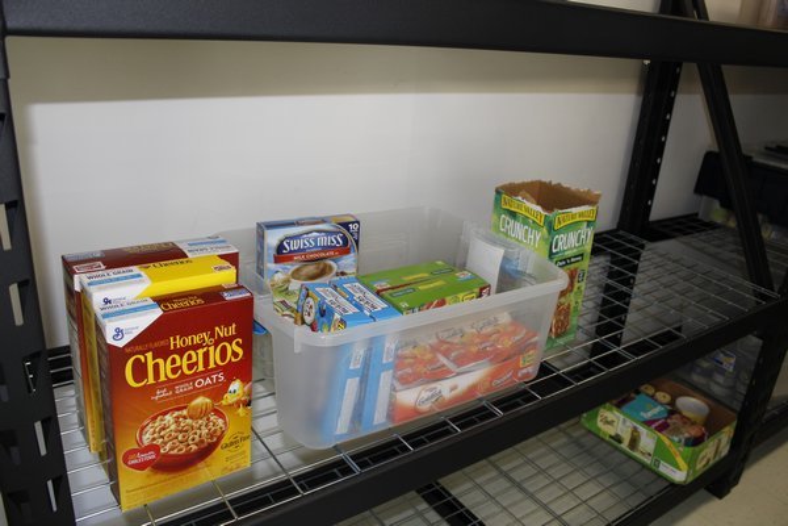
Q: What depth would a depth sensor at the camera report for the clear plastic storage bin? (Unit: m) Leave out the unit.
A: 1.46
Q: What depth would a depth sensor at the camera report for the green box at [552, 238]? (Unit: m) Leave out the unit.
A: 1.67
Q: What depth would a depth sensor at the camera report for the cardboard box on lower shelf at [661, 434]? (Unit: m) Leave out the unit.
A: 2.26
